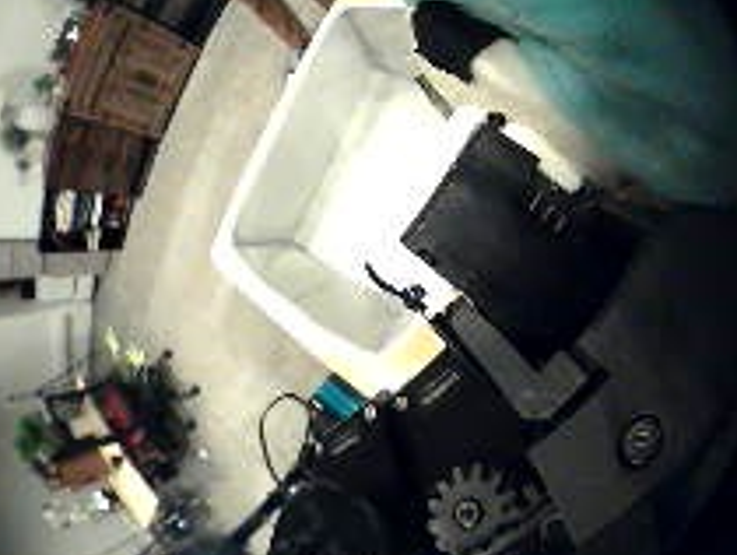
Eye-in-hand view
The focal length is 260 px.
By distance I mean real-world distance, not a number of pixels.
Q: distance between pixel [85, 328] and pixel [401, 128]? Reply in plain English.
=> Around 3.77 metres, point to point.
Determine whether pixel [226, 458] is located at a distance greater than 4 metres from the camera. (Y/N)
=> N
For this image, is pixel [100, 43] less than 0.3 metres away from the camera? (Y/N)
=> N
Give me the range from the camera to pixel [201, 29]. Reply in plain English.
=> It's roughly 1.20 metres from the lens.
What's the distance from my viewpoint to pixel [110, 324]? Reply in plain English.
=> The camera is 2.00 metres from pixel [110, 324].
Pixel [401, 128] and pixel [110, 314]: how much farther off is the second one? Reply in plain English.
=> My estimate is 1.62 metres.
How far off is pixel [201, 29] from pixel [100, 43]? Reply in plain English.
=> ~0.89 metres
